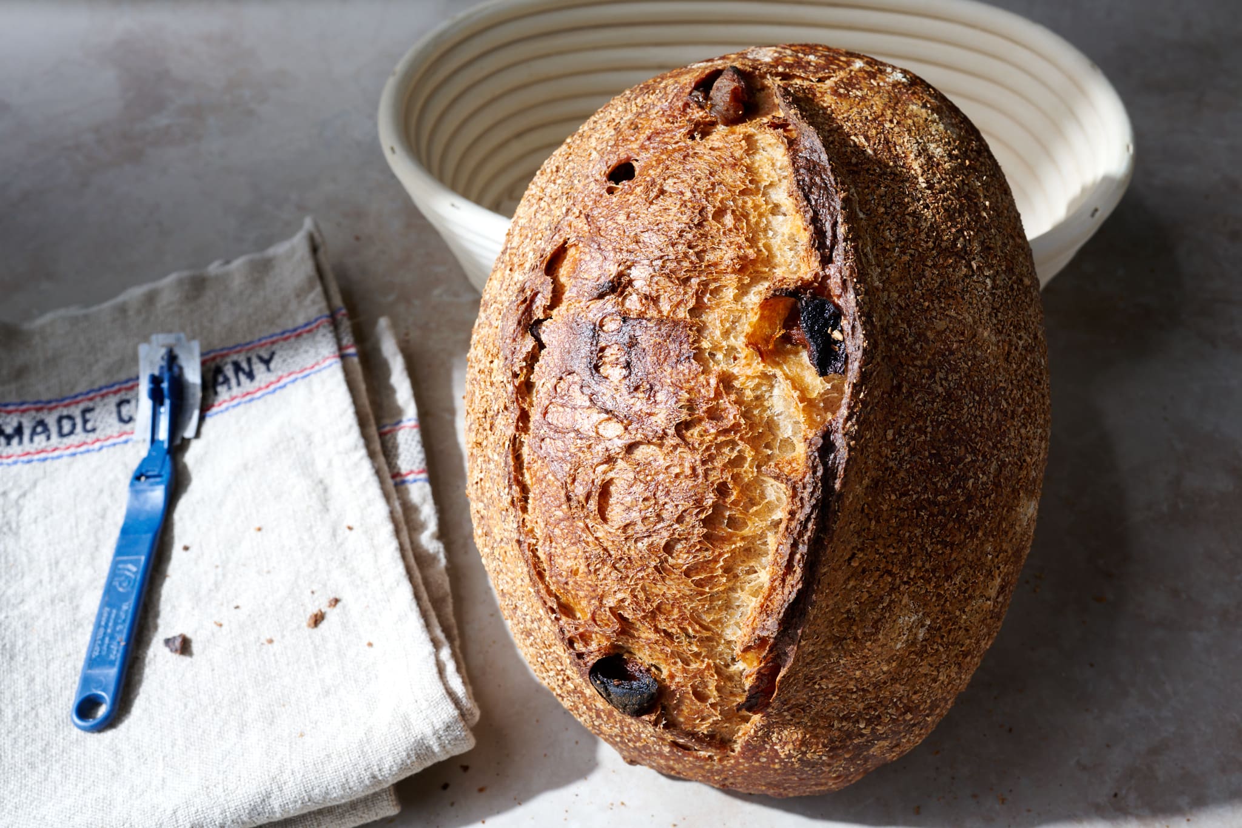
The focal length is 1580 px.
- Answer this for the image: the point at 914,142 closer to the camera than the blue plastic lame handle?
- yes
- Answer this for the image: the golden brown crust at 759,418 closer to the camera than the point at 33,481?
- yes
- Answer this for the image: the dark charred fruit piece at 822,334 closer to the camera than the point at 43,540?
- yes
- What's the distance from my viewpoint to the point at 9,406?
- 65.9 centimetres
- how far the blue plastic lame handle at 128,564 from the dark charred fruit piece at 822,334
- 29.9 centimetres
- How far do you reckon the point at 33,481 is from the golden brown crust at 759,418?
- 33.1 centimetres
